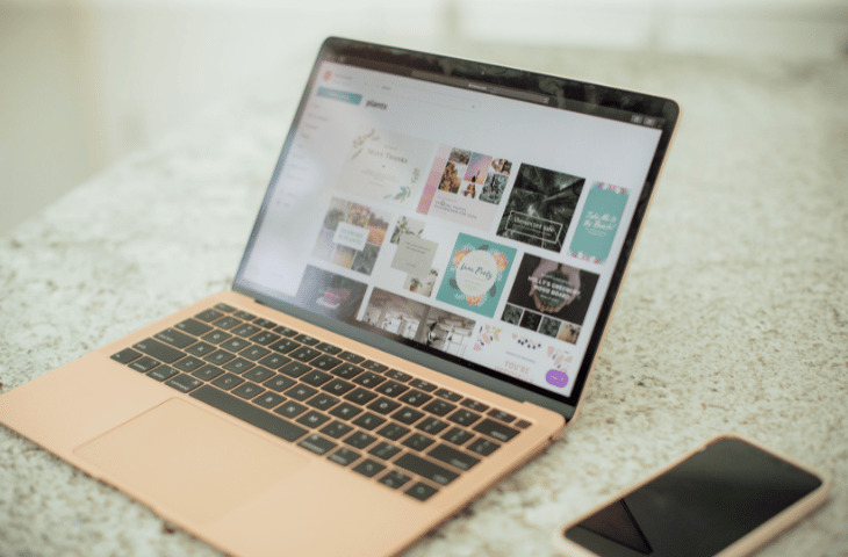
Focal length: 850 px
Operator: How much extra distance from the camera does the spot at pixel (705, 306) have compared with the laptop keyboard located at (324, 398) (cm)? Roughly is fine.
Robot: Roughly 15 centimetres
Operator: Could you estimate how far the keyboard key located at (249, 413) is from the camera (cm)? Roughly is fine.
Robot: Roughly 52 centimetres
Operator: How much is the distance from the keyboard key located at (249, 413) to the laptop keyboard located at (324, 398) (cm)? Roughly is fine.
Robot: Roughly 5 centimetres
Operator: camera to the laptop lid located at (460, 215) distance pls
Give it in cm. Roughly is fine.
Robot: Roughly 58 centimetres
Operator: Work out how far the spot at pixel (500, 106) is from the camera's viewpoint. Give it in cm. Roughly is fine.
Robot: Roughly 58 centimetres
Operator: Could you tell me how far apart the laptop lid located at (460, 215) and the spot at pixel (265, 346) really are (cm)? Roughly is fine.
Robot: Roughly 16 centimetres
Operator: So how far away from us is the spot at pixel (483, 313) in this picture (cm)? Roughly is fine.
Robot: Roughly 56 centimetres
